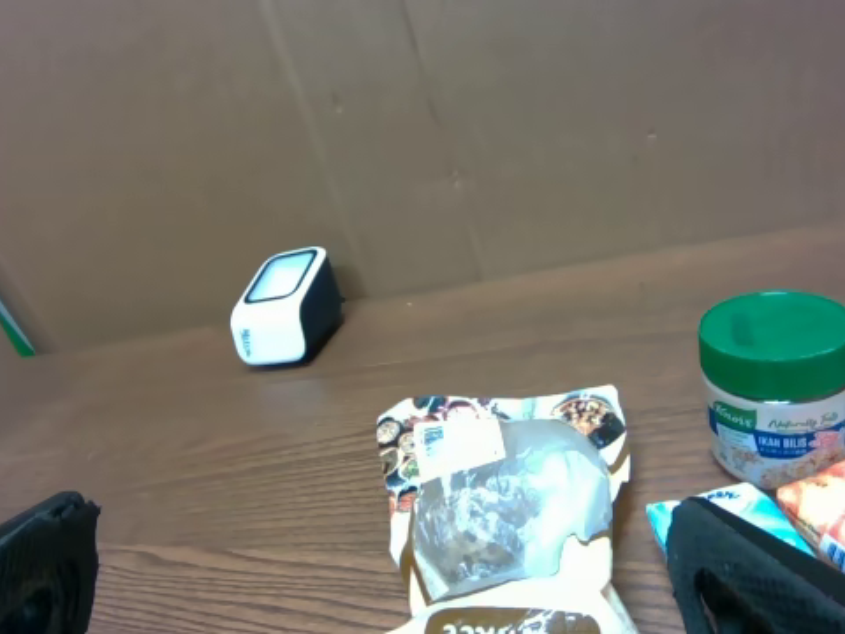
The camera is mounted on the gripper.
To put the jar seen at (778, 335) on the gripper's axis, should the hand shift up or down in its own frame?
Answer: The gripper should go down.
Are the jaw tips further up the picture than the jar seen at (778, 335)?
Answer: No.
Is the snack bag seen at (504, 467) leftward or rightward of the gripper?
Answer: My answer: right.
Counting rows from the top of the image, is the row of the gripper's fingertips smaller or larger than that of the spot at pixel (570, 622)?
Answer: The row number is smaller for the gripper's fingertips.
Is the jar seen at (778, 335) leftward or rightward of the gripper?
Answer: My answer: right.
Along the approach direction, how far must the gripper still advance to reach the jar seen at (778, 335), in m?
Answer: 0.169 m ahead.
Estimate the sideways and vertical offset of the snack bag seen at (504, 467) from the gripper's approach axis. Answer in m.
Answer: It's 0.054 m right and 0.123 m down.
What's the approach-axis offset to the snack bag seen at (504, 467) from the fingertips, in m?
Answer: Approx. 0.164 m.
